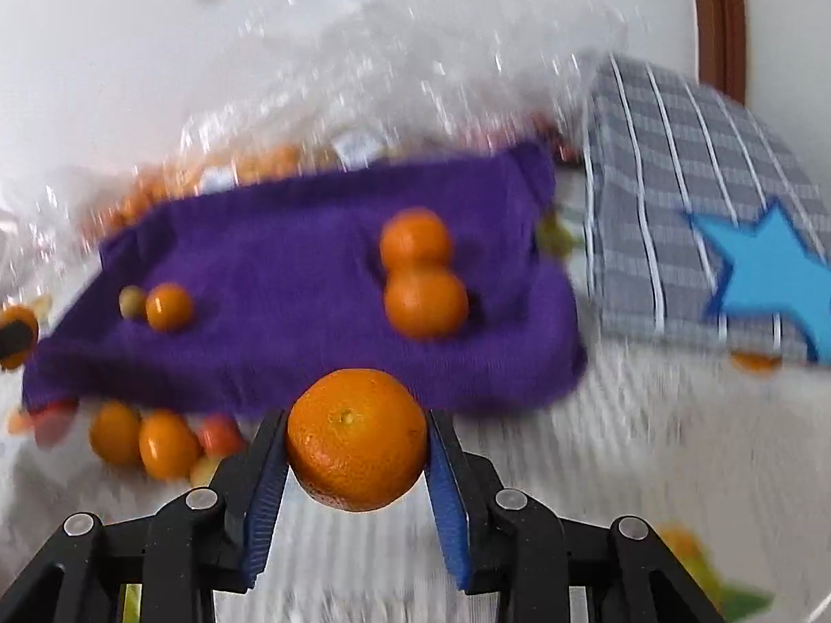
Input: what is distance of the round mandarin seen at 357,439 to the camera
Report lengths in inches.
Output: 3.9 in
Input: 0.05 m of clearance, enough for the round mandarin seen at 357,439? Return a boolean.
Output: true
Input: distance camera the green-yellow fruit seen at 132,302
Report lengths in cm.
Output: 28.8 cm
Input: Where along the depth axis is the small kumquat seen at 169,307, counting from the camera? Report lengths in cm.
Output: 26.1 cm
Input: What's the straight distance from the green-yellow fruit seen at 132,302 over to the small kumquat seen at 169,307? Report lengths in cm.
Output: 5.4 cm
